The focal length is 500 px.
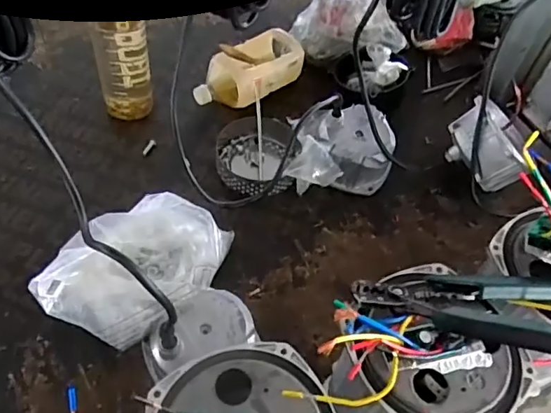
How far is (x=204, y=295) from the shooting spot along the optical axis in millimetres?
587

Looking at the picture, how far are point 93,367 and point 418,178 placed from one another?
1.825 ft

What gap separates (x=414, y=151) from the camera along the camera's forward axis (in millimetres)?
883

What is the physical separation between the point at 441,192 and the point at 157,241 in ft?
1.522

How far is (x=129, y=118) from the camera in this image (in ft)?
2.796

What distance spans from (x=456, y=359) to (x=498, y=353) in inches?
1.37

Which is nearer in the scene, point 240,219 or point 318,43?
point 240,219

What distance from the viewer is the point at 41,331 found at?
61.8cm

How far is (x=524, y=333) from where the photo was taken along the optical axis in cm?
35.7

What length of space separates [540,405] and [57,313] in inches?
56.96

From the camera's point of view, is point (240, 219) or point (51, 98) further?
point (51, 98)

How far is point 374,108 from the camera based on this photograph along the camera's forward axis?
2.678 ft

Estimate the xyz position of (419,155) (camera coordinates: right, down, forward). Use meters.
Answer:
(0.246, -0.087, 0.877)

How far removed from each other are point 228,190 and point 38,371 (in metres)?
0.368

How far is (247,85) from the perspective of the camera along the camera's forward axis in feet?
2.811

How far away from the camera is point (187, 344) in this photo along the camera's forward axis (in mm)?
554

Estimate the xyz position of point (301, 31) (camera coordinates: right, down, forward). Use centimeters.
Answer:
(4.8, -32.6, 93.8)

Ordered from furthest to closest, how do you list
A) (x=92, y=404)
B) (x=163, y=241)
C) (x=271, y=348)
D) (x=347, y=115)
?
1. (x=347, y=115)
2. (x=163, y=241)
3. (x=92, y=404)
4. (x=271, y=348)

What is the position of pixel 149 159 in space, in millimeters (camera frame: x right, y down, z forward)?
(-203, -75, 802)

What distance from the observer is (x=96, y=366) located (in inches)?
23.68

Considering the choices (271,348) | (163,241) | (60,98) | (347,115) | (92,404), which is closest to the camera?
(271,348)

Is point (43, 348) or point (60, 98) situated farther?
point (60, 98)

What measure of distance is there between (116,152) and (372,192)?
0.418m
